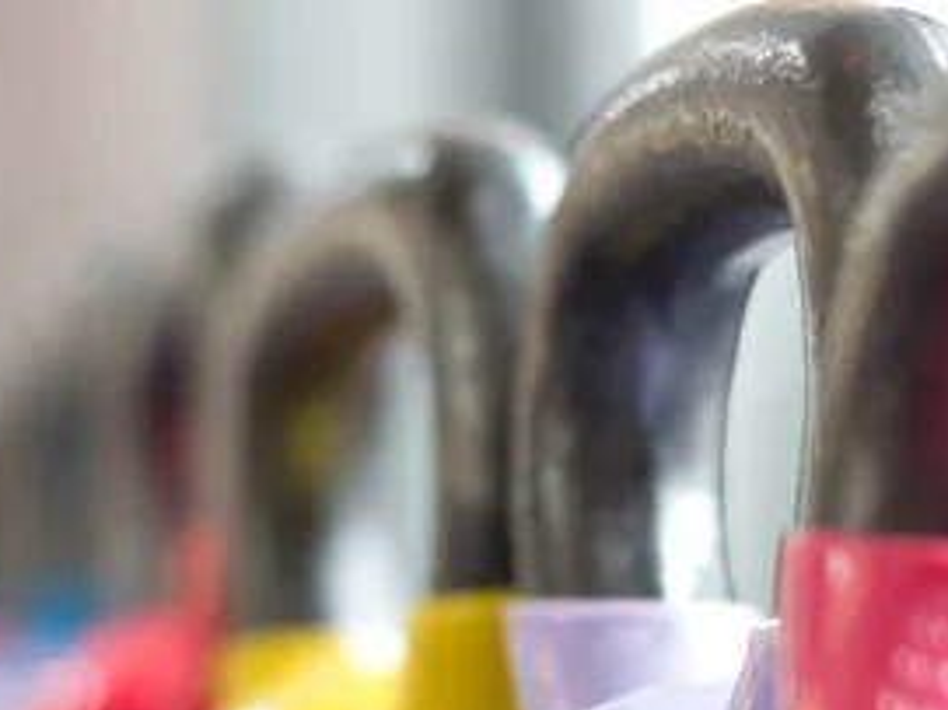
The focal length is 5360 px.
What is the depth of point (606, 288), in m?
0.925
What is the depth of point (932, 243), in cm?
79.0
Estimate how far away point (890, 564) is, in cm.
78.9
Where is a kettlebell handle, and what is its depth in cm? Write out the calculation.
Pixel: (330, 327)
Edges: (239, 627), (491, 124)
Span in the image = √((491 − 239)² + (627 − 124)²) = 563 px
Actual span ≈ 11.0 cm
Depth = focal length × actual span / span in the image = 5360 × 11.0 / 563 = 104.7 cm
